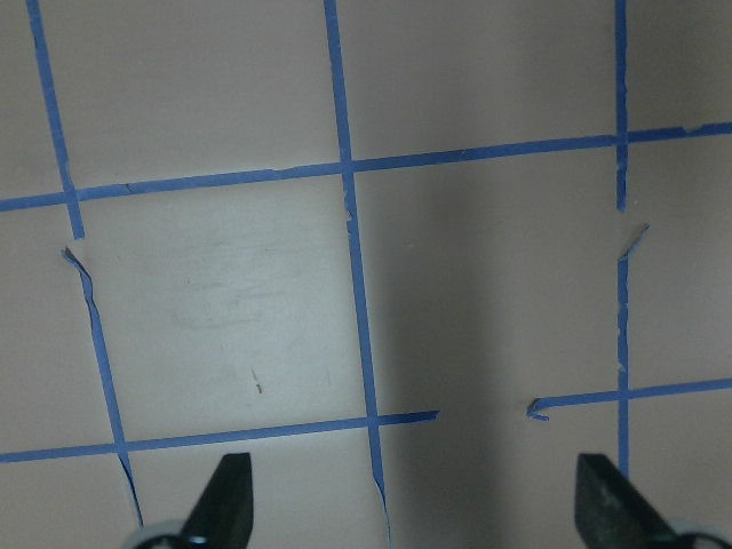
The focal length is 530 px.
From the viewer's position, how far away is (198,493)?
20.25 inches

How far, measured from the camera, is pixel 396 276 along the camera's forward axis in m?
0.478

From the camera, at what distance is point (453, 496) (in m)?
0.524

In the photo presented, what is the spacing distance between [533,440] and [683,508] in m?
0.177

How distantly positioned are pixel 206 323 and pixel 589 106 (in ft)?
1.272

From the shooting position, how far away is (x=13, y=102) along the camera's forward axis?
439 mm

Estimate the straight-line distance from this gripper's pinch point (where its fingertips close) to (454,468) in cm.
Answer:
38.7

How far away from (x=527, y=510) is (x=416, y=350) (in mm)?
205

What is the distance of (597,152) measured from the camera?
0.463 metres

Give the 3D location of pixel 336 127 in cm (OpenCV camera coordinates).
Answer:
(-2.9, -12.5, 45.1)

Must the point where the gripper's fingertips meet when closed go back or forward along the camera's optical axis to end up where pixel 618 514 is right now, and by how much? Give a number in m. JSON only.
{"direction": "back", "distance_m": 0.040}

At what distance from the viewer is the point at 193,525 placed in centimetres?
11.1

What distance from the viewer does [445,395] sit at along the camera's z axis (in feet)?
1.648

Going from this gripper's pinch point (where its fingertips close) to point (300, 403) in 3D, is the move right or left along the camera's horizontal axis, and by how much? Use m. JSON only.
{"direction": "left", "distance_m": 0.079}

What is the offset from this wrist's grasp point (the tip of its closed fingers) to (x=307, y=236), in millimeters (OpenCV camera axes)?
(-68, -92, 308)

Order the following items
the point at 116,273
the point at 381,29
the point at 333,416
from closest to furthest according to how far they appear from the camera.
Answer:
the point at 381,29
the point at 116,273
the point at 333,416

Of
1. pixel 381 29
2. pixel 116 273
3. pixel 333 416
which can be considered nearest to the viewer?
pixel 381 29

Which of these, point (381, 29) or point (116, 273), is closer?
point (381, 29)

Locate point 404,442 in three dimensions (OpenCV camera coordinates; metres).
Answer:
(0.032, 0.163, 0.510)

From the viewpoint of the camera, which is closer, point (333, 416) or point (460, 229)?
point (460, 229)

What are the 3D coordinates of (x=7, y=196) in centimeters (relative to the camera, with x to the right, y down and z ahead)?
(-31.3, -6.7, 45.3)

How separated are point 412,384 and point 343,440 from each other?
8.6 centimetres

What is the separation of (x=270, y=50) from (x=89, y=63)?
149 mm

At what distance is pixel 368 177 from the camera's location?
460 mm

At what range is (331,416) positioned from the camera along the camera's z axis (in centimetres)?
50.3

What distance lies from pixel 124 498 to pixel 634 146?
1.891 ft
